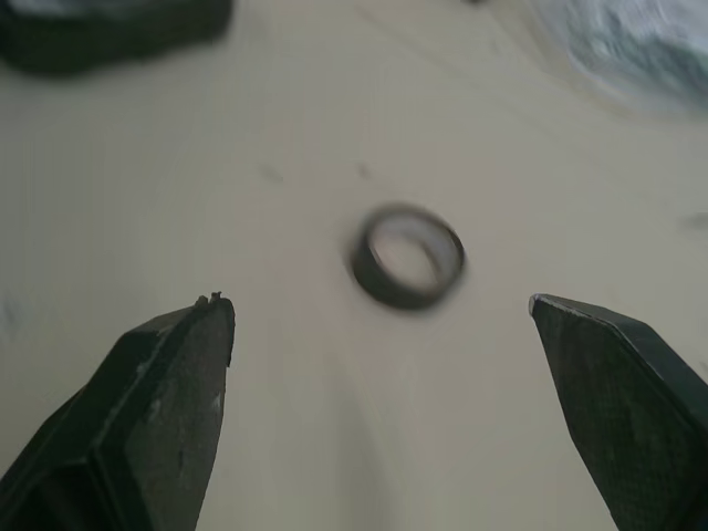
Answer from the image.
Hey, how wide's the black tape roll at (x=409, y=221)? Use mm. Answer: 49 millimeters
